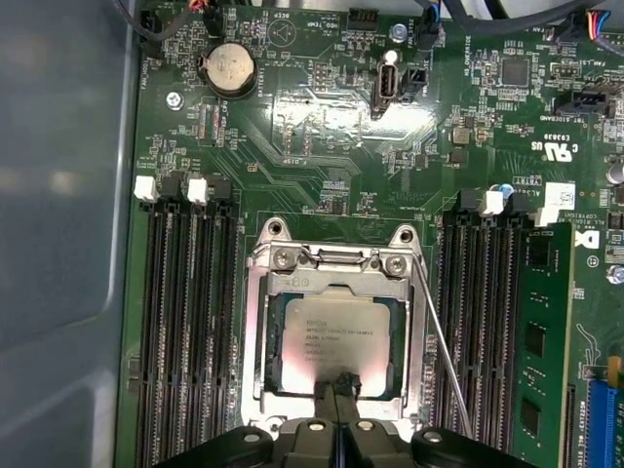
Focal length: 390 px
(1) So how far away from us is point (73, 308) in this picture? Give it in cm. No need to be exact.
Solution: It's about 13 cm away.
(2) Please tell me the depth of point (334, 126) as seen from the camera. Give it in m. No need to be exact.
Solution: About 0.17 m.
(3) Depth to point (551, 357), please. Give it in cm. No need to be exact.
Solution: 14 cm, roughly.
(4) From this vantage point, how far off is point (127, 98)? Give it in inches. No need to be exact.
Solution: Roughly 6 in.
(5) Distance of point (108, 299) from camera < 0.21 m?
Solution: Yes.
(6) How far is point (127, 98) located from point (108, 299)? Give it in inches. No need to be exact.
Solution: Best guess: 3 in.
